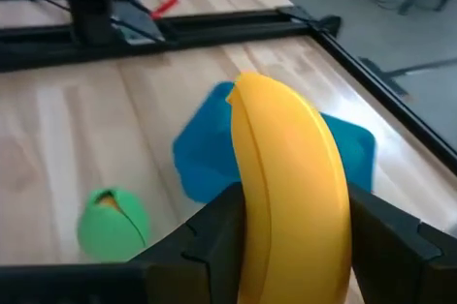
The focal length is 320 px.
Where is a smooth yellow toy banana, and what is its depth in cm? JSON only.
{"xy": [296, 267], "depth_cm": 8.1}
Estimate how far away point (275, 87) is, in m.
0.097
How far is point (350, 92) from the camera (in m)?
0.512
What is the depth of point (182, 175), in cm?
29.6
